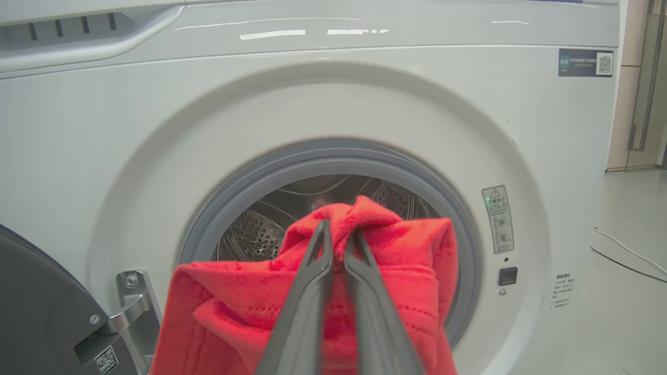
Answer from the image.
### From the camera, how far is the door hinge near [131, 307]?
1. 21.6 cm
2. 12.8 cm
1

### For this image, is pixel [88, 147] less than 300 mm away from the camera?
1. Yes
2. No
1

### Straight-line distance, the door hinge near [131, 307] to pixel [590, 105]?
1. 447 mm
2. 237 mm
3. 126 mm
1

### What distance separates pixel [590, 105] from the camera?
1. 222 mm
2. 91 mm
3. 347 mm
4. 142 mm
1

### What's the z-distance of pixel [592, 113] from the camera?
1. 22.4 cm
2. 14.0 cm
1

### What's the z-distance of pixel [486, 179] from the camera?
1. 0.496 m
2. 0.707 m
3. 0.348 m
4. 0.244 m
4

